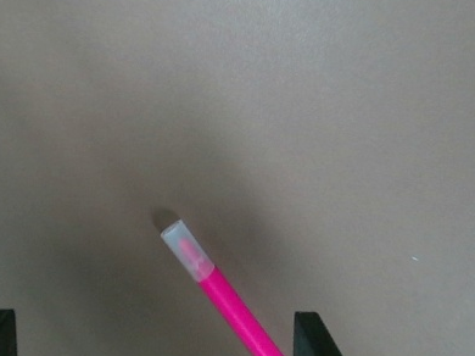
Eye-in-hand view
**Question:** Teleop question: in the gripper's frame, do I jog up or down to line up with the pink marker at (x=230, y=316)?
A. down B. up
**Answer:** A

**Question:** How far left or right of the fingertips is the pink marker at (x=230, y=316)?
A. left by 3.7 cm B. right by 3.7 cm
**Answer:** B

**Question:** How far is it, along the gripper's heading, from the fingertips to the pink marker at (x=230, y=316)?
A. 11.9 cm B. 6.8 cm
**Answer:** A

